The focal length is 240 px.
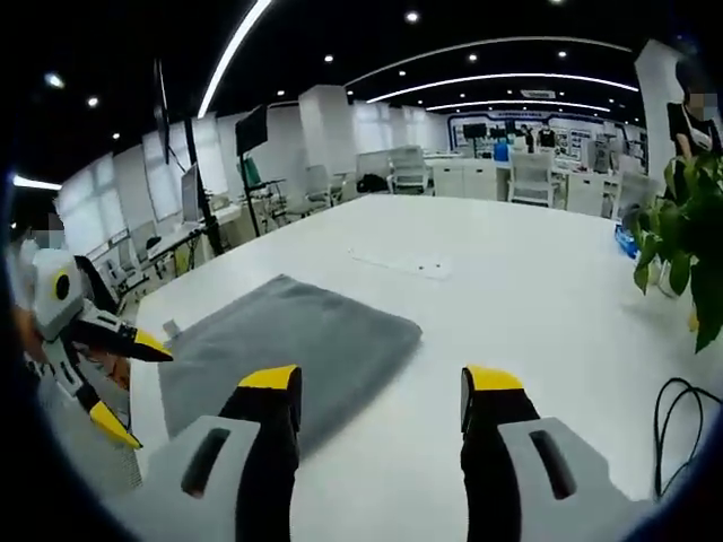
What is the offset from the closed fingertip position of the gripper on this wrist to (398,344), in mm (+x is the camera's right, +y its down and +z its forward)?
(20, 45, 159)

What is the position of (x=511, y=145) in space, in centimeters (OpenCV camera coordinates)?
(175.3, -152.0, 241.5)

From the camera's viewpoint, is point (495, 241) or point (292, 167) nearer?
point (495, 241)

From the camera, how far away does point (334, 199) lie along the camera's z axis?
3.76 metres

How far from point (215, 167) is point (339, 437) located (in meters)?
5.05

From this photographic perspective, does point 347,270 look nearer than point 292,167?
Yes

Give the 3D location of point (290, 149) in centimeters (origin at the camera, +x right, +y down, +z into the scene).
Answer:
(-181.0, -251.6, 461.6)

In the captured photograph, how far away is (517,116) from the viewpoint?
4783 millimetres

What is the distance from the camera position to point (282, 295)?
1.433 ft

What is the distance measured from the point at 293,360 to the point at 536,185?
97.75 inches

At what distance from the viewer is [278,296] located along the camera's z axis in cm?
43.6

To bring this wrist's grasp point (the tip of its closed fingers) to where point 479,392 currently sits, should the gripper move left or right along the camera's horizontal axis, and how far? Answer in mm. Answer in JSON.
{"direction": "right", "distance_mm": 30}

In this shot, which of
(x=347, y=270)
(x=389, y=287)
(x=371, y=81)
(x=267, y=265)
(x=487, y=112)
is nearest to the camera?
(x=389, y=287)

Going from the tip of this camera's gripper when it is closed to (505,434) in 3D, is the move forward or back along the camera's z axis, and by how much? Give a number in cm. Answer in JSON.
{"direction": "back", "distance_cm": 7.7}

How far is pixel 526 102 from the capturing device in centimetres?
427.2

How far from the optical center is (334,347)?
29.9cm

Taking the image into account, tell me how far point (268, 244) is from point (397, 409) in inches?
27.51

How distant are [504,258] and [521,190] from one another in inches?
82.79

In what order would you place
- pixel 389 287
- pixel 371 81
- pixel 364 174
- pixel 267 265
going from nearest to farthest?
1. pixel 389 287
2. pixel 267 265
3. pixel 364 174
4. pixel 371 81

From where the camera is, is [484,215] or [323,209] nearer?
[484,215]

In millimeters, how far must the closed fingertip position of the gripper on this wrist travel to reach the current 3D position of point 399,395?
123

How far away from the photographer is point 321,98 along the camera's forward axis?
3.68 m

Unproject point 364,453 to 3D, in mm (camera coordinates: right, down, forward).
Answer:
(-8, 169, 165)

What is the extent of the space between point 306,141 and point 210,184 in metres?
2.10

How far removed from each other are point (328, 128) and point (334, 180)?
1263 mm

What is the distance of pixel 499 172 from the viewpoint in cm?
212.5

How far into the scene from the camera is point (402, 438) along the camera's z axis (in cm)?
17.4
